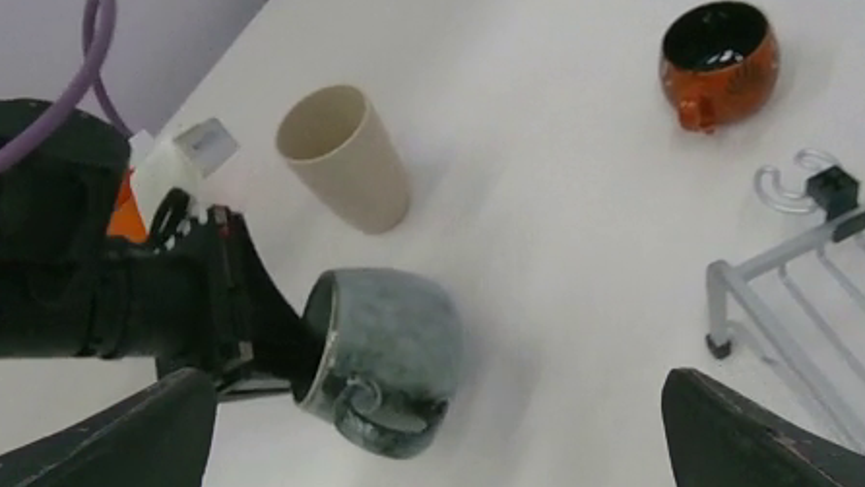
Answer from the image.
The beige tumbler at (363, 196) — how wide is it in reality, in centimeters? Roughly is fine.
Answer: About 7 cm across.
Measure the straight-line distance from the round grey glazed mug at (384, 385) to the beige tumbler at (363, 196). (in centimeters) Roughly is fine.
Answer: Roughly 21 cm in a straight line.
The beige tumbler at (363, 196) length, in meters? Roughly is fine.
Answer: Probably 0.12 m.
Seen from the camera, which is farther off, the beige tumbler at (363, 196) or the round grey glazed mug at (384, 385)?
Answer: Farther: the beige tumbler
